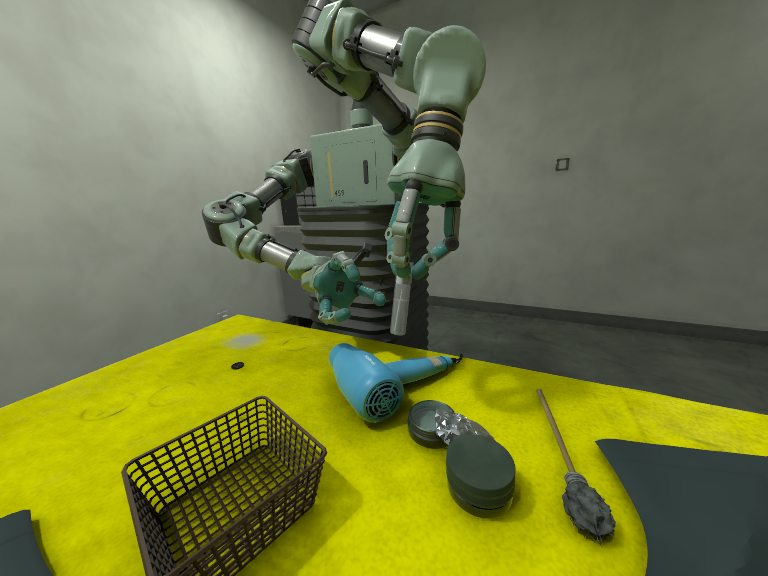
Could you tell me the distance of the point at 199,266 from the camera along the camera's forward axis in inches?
69.17

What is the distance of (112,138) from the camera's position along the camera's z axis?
1.34m

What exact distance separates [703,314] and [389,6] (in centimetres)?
338.4

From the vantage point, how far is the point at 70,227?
1248 millimetres

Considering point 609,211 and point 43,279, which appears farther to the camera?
point 609,211

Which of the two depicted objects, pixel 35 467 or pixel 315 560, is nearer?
pixel 315 560

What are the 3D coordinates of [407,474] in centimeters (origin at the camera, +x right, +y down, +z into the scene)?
(2.6, 20.6, 32.0)

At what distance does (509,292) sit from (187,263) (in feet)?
8.04

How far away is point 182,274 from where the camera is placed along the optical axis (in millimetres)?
1674

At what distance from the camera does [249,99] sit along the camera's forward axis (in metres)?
1.96

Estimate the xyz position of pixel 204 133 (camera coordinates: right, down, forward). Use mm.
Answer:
(-1059, -912, 1712)

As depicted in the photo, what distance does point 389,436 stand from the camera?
373mm

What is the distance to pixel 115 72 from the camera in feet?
4.37

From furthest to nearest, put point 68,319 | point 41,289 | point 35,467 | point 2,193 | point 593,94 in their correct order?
point 593,94
point 68,319
point 41,289
point 2,193
point 35,467

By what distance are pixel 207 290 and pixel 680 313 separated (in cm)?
327.9

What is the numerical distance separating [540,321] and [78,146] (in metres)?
3.05

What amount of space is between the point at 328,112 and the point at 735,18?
8.948 feet

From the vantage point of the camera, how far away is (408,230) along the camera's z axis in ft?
1.03

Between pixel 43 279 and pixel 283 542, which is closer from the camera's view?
pixel 283 542

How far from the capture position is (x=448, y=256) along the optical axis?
2753mm

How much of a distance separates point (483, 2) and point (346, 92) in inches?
97.73

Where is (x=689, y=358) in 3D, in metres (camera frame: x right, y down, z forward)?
(1.931, 0.446, 1.834)

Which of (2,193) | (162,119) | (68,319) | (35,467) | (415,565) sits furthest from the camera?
(162,119)
